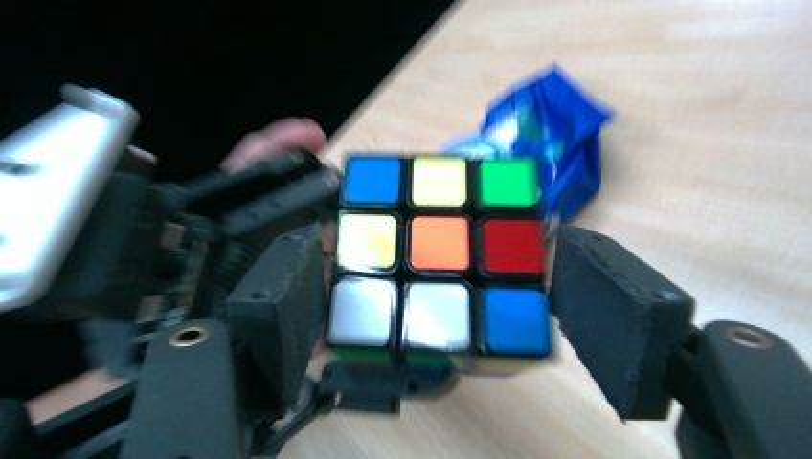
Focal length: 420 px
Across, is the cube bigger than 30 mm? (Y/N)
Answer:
Y.
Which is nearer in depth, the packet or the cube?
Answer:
Should be the cube.
